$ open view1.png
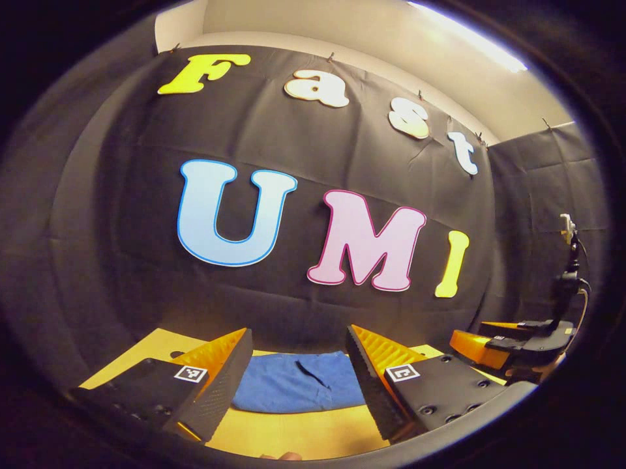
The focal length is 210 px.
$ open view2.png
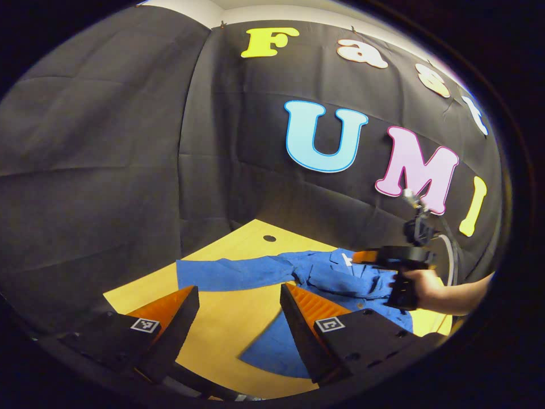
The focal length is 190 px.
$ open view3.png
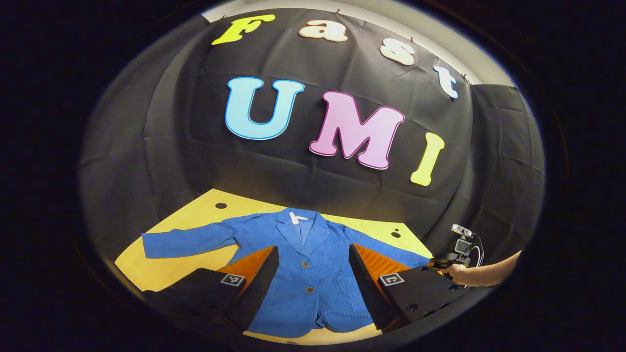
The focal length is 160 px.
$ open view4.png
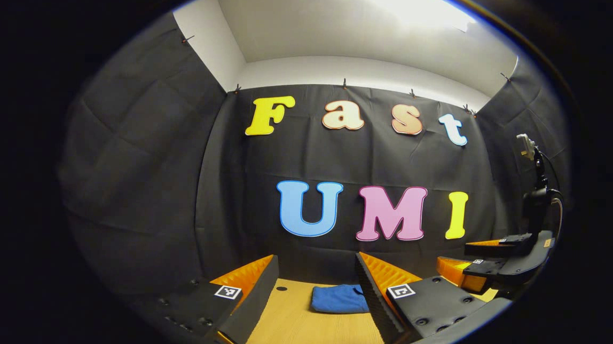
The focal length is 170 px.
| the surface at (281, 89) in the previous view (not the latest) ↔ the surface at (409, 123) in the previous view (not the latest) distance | 48.9 centimetres |
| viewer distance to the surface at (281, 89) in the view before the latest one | 44.7 centimetres |
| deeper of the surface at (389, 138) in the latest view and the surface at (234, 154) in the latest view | The surface at (234, 154) in the latest view |
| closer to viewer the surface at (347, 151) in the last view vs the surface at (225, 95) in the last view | The surface at (347, 151) in the last view |
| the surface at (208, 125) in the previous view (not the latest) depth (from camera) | 49.9 centimetres |
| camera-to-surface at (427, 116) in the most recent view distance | 78.0 centimetres |
